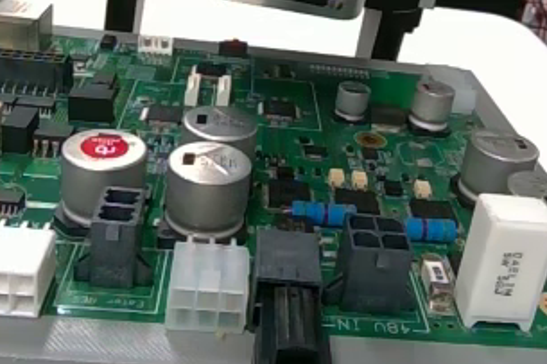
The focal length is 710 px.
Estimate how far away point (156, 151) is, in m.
0.190
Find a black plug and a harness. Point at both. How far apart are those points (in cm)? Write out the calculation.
Black plug: pixel (284, 259), depth ≈ 13.6 cm
Harness: pixel (293, 336), depth ≈ 11.7 cm
Gap across the image ≈ 0.9 cm
Depth gap = 13.6 − 11.7 = 1.9 cm
Total distance = √(gap across the image² + depth gap²) = √(0.9² + 1.9²) = 2.1 cm
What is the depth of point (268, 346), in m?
0.117
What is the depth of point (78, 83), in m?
0.222
